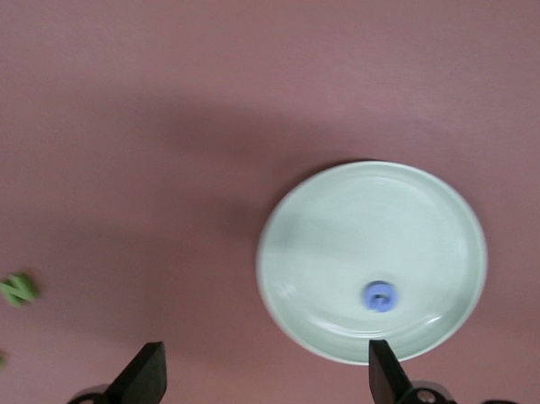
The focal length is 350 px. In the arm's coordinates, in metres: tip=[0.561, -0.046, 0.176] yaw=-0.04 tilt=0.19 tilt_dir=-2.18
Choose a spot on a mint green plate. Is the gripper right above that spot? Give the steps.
Mint green plate: at (297, 226)
Where the gripper would land: (296, 232)
Offset right in the picture ≈ 0.002 m
Offset up in the picture ≈ 0.006 m
Picture right, in the arm's axes = (cos(yaw), sin(yaw)) = (cos(-0.04), sin(-0.04)) = (0.999, -0.040)
Picture up, in the arm's axes = (-sin(yaw), cos(yaw)) = (0.040, 0.999)
Move = offset right × picture right + offset up × picture up = 0.002 × (0.999, -0.040) + 0.006 × (0.040, 0.999) = (0.002, 0.006) m
Goal = tip + move = (0.561, -0.046) + (0.002, 0.006) = (0.563, -0.040) m
Distance to move = √(0.002² + 0.006²) = 0.006 m
Lined up (within 0.02 m)? 0.006 < 0.02, so yes
